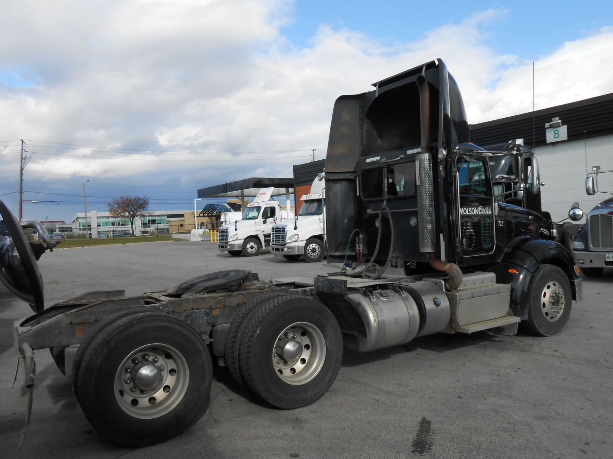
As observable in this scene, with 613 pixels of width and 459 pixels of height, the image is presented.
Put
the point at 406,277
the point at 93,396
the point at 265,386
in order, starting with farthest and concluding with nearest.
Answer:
the point at 406,277 > the point at 265,386 > the point at 93,396

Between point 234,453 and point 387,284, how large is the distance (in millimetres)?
2561

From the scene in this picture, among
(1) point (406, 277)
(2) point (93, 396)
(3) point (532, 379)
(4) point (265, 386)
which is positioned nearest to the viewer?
(2) point (93, 396)

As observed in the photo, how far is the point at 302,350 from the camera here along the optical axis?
4446mm

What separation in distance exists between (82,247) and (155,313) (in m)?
37.8

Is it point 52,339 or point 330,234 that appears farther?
point 330,234

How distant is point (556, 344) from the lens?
20.3ft

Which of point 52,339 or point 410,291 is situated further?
point 410,291

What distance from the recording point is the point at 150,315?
369 cm

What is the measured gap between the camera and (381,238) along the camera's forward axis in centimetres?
672

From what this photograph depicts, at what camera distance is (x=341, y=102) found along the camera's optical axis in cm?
698

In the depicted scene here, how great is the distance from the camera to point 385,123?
7.01 metres

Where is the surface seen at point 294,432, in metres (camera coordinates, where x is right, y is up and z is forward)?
(-0.10, -1.59, 3.83)

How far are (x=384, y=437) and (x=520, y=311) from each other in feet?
11.1

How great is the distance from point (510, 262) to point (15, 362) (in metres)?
6.50

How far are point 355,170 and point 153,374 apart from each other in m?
4.24

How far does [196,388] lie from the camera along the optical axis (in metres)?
3.82

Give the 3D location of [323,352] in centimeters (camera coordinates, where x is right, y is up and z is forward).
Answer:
(16, -114, 451)

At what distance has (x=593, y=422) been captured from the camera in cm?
388

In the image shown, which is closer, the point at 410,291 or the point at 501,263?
the point at 410,291

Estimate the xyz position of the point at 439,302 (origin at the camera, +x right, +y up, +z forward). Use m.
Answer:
(1.50, -0.82, 5.50)

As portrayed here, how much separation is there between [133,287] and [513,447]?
36.7 feet

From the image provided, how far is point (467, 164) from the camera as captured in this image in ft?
19.9
